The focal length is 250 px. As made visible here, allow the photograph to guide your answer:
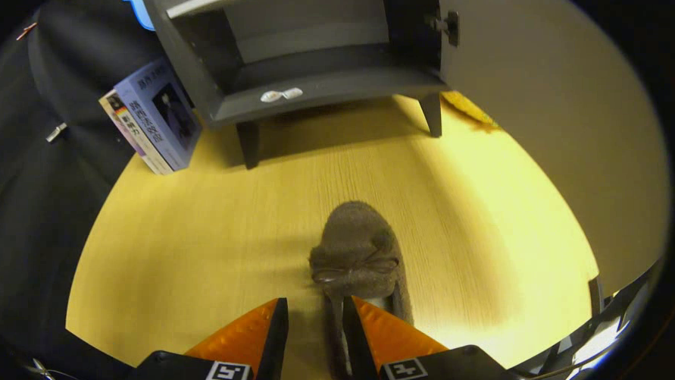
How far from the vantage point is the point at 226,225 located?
328mm

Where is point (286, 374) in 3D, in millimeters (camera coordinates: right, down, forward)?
(-45, 212, 179)

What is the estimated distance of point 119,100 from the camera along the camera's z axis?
0.275 m

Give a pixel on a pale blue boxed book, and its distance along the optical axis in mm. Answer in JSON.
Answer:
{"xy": [155, 117], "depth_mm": 348}

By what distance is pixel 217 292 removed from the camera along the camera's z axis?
255 mm

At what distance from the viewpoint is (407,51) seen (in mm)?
414

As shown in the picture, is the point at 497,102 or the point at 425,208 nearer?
the point at 497,102

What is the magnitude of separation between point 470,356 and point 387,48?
57.2 centimetres

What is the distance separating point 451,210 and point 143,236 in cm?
48.7

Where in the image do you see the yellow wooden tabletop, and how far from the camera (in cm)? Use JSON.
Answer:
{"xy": [185, 238], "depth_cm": 31.8}

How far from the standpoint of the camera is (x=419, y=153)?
1.287 ft

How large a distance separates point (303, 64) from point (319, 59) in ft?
0.131

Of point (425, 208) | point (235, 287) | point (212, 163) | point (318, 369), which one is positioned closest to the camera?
point (318, 369)

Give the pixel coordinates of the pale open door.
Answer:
[542, 94]

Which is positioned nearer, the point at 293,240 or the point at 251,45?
the point at 293,240

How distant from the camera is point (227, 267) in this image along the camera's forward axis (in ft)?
0.919

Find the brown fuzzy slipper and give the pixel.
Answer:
(358,261)

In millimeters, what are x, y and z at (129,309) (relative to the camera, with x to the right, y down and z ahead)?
(-301, 200, 225)

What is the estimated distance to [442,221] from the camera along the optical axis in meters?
0.297

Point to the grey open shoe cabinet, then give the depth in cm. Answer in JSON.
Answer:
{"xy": [307, 48], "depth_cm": 49.2}

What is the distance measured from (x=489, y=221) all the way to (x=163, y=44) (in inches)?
19.10

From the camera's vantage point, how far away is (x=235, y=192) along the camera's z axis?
1.229 ft
